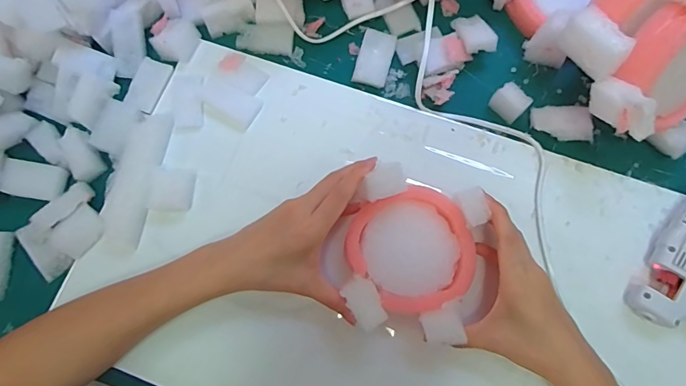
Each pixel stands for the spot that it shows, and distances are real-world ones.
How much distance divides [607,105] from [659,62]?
42 mm

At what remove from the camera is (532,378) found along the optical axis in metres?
0.34

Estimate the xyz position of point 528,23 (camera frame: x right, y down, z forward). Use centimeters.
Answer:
(17.8, -16.2, 39.5)

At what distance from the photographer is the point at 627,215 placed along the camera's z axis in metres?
0.36

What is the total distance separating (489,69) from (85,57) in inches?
15.16

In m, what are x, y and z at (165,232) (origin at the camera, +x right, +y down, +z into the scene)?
(-0.156, 0.034, 0.382)

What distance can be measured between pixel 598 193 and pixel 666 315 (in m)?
0.11

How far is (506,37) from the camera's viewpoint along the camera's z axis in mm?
414

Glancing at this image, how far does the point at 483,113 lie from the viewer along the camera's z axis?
1.319 ft

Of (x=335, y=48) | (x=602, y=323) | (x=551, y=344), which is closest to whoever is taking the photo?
(x=551, y=344)

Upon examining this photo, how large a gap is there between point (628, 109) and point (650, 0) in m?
0.09

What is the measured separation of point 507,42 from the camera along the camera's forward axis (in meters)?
0.41

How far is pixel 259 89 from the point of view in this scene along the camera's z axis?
40.5cm

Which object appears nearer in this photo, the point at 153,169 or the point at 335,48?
the point at 153,169

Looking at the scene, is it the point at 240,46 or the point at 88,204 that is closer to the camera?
the point at 88,204

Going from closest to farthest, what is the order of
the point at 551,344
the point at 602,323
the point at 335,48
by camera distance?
the point at 551,344, the point at 602,323, the point at 335,48

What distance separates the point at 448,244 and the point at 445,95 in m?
0.14

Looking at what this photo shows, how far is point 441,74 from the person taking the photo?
399mm

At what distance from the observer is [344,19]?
42.5cm

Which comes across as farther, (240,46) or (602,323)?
(240,46)

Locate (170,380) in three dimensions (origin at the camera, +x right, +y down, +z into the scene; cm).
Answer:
(-14.2, 15.4, 36.2)

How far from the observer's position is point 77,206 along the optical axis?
0.38 m

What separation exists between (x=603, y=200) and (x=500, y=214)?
4.77 inches
